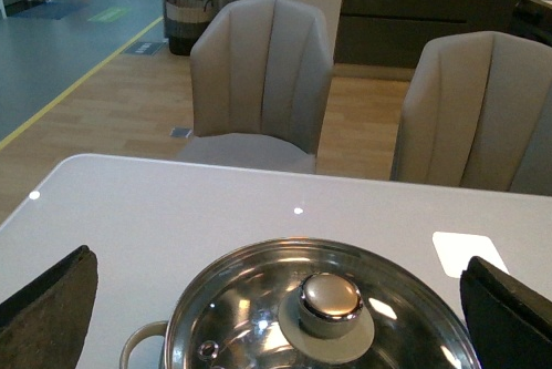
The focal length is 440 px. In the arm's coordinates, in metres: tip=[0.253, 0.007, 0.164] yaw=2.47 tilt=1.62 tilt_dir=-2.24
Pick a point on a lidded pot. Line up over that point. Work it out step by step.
Lidded pot: pixel (175, 356)
Going straight down, the gripper lands: below the image
Gap right in the image ≈ -0.051 m
Gap up in the image ≈ 0.154 m
Image right, in the arm's axes = (cos(yaw), sin(yaw)) = (cos(2.47), sin(2.47)) = (-0.783, 0.622)
Image up, in the arm's axes = (-sin(yaw), cos(yaw)) = (-0.622, -0.783)
Move = gap right × image right + gap up × image up = -0.051 × (-0.783, 0.622) + 0.154 × (-0.622, -0.783) = (-0.056, -0.152) m
Target = tip + move = (0.253, 0.007) + (-0.056, -0.152) = (0.197, -0.145) m
Length of the move = √((-0.056)² + (-0.152)²) = 0.162 m
Lined up to begin with (within 0.02 m)? 0.162 ≥ 0.02, so no
